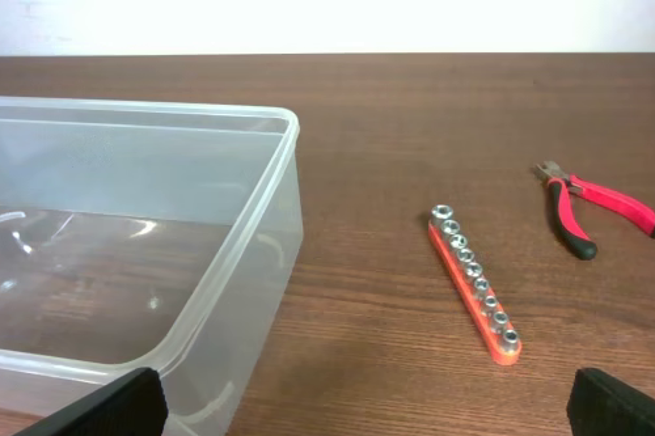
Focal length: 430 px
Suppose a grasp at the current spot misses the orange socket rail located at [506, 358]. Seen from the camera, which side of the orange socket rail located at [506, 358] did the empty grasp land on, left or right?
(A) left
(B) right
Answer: (A)
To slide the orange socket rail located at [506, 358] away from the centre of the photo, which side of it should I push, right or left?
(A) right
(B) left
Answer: (B)
